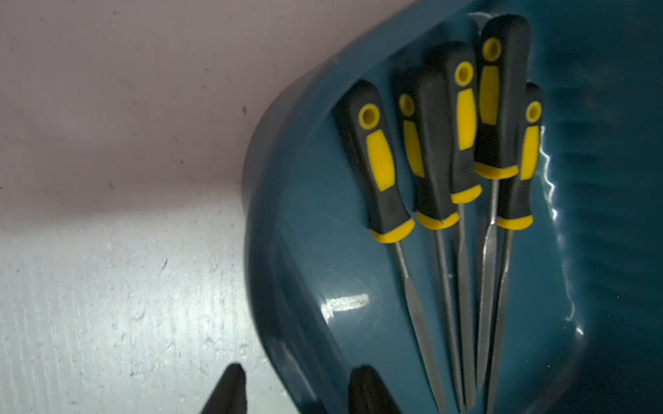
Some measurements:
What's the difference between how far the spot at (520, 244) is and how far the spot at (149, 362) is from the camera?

The depth of the spot at (520, 244) exceeds that of the spot at (149, 362) by 58 millimeters.

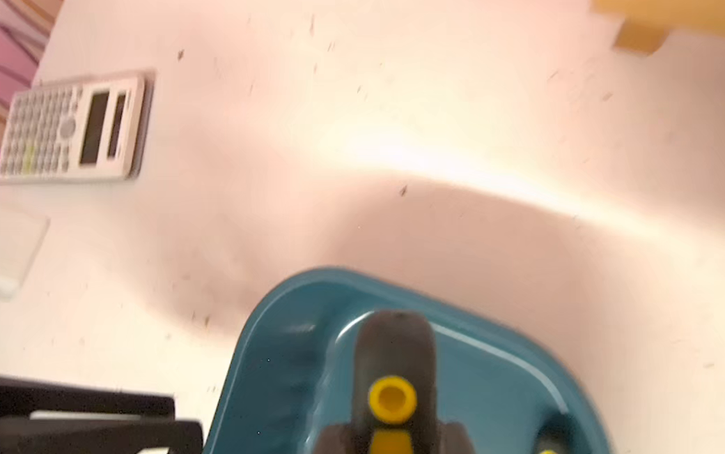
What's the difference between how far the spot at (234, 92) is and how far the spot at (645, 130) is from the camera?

The depth of the spot at (234, 92) exceeds that of the spot at (645, 130) by 124 millimeters.

